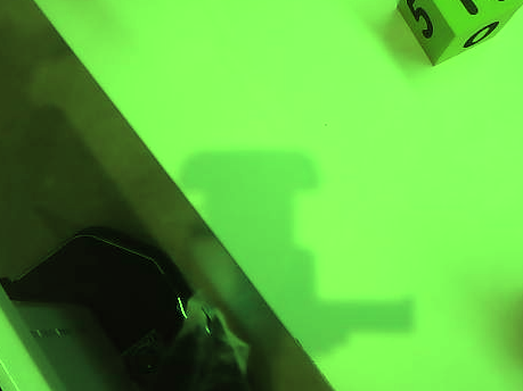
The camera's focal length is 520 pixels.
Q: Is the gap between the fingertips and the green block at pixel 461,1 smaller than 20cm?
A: Nope.
